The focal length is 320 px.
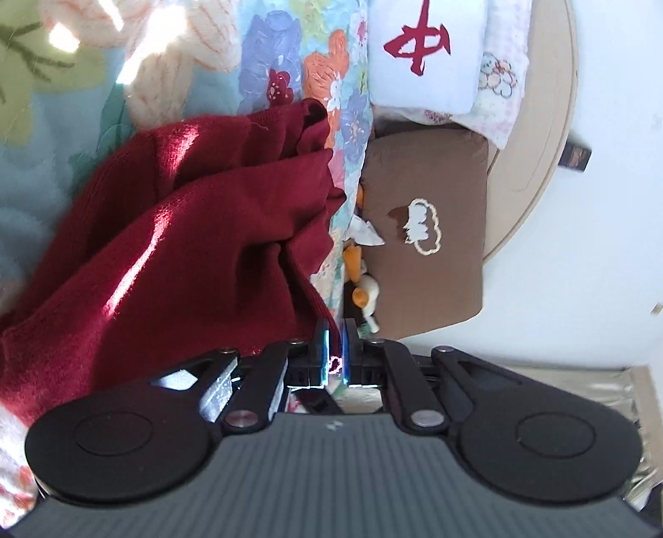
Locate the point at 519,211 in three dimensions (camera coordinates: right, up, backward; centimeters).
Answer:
(55.5, 16.3, -80.4)

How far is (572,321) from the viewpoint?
105.8cm

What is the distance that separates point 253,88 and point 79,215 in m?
0.165

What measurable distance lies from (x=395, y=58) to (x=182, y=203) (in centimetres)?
53.6

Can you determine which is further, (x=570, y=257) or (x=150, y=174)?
(x=570, y=257)

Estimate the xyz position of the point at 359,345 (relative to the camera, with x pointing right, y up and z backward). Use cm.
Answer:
(1.0, -2.8, -11.2)

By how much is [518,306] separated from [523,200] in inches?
18.25

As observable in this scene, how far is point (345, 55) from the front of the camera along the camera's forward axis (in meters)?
0.379

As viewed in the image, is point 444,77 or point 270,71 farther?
point 444,77

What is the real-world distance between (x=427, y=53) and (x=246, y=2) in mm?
447

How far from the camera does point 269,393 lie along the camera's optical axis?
0.234ft

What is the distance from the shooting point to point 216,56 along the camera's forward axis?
141 mm

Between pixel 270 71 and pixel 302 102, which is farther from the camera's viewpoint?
pixel 302 102

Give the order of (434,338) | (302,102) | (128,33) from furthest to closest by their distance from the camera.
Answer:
(434,338)
(302,102)
(128,33)

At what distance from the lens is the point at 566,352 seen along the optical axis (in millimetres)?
1177

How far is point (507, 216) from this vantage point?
32.28 inches

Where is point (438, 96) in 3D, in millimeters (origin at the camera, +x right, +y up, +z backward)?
(213, 341, -533)

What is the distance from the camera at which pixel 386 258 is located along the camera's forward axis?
2.597ft

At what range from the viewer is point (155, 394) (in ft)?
0.209

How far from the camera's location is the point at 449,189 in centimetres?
68.1

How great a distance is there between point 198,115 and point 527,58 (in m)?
0.730

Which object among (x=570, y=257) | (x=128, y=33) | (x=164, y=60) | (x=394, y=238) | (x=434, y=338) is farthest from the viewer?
(x=434, y=338)
